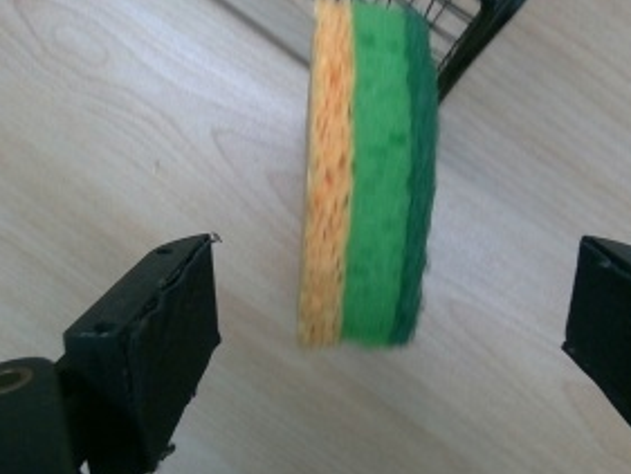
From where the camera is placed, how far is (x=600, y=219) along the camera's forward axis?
7.83 inches

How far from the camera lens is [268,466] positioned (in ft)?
0.629

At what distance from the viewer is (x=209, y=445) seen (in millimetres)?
192

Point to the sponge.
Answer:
[369,176]

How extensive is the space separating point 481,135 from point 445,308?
7.4cm

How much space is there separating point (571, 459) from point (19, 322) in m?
0.226

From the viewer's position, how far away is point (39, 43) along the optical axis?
0.671ft

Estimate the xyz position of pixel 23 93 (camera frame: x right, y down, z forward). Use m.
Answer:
(-0.117, -0.058, 0.203)

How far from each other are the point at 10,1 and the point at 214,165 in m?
0.107

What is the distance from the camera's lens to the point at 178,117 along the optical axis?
202 mm

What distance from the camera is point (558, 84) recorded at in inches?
8.00

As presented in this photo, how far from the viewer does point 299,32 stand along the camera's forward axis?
20.5 centimetres

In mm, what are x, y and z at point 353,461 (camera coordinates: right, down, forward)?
(15, 88, 192)

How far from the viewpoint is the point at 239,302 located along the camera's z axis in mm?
197
